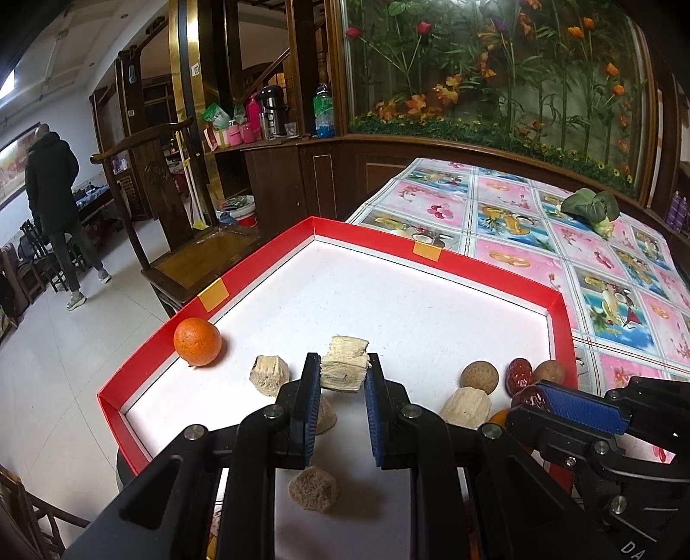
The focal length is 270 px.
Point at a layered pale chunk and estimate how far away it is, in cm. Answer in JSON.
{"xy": [344, 364], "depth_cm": 10.5}
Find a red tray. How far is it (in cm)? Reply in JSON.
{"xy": [560, 318], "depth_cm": 15.9}
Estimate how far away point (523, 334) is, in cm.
17.2
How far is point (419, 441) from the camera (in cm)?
6.3
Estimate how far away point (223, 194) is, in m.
1.778
